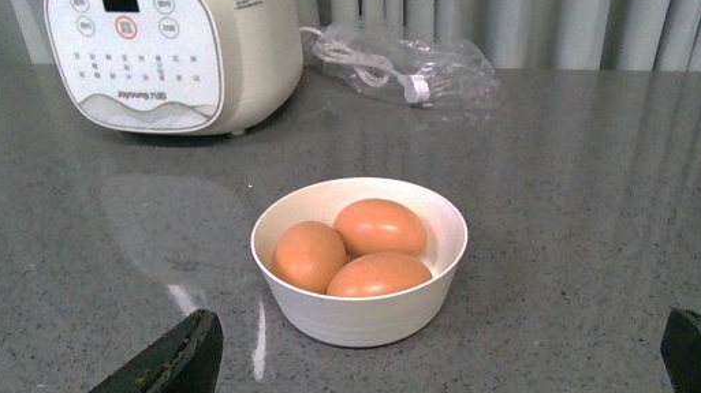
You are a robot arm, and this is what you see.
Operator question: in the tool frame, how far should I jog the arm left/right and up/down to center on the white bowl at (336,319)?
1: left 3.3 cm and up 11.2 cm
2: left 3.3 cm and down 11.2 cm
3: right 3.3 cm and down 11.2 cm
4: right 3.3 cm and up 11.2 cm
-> 2
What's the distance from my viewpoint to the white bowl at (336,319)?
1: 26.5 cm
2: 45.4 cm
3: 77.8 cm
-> 1
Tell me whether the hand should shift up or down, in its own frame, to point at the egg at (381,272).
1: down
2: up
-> 1
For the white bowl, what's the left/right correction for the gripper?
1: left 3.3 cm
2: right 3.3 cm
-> 1
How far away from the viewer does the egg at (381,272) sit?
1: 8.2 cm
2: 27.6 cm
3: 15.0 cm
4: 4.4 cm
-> 2
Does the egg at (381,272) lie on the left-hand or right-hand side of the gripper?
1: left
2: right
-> 1
